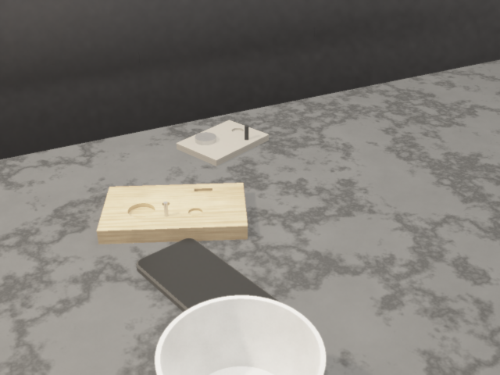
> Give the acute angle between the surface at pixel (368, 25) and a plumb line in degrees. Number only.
0
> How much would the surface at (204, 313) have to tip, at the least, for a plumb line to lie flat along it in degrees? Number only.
6
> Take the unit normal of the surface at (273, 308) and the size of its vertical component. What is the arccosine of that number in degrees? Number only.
84
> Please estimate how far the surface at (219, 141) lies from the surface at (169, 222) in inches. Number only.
8.4
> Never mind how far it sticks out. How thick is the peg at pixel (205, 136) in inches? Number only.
1.1
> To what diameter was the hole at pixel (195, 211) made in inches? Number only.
0.6
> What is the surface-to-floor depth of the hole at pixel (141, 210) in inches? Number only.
0.2
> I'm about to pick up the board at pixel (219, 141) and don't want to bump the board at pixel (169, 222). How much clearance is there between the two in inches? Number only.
2.9
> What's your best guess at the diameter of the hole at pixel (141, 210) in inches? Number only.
1.1
